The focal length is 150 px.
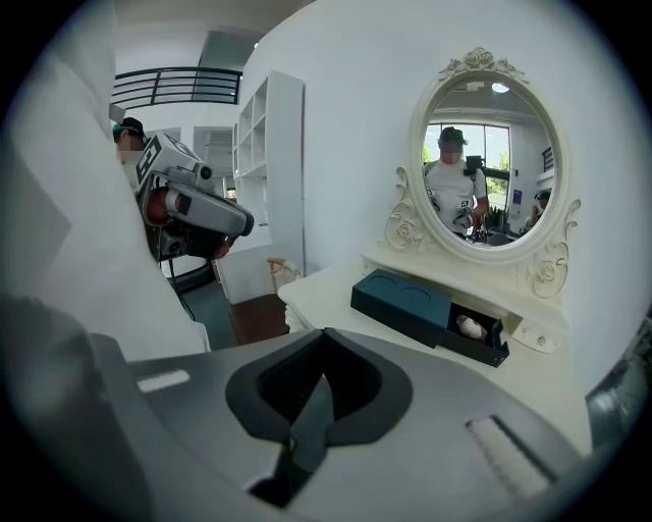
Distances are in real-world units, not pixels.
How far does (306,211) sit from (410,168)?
78.6 cm

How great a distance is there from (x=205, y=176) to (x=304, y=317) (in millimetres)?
398

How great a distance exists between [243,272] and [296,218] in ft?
1.78

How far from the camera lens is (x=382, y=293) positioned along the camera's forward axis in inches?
15.78

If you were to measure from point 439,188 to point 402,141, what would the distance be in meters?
0.24

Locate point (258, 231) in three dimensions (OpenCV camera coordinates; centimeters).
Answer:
(-59.8, -22.9, 128.5)

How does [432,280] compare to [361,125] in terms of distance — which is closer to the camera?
[432,280]

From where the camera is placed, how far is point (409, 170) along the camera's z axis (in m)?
0.49

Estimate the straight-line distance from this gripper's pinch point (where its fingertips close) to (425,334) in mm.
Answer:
343

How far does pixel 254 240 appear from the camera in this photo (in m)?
1.09

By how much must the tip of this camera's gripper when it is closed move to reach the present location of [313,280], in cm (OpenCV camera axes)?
(-4.3, 3.7, 48.8)

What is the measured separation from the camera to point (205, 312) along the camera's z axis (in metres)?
1.40

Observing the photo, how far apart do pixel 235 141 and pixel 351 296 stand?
1851 millimetres

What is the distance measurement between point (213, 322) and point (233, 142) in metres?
1.94

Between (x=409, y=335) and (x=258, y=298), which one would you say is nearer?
(x=409, y=335)

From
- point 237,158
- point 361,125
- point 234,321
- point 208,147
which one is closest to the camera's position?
point 361,125

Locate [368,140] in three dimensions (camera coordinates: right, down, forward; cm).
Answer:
(19.7, -55.0, 60.4)

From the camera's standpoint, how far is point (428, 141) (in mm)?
422

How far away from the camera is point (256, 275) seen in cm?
103.3

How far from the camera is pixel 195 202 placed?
115 millimetres

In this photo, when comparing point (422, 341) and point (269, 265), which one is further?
point (269, 265)

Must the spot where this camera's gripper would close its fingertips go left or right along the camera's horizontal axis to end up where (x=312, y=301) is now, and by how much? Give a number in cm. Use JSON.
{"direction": "left", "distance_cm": 3.8}

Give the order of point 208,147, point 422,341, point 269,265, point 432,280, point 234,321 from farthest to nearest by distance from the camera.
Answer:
point 208,147 → point 269,265 → point 234,321 → point 432,280 → point 422,341

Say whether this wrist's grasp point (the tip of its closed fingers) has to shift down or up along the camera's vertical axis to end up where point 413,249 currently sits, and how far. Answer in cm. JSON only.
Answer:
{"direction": "up", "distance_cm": 8.7}

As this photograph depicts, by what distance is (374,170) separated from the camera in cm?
63.4

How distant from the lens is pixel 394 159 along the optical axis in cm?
54.4

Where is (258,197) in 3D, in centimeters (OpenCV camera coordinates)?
(-70.9, -63.4, 147.6)
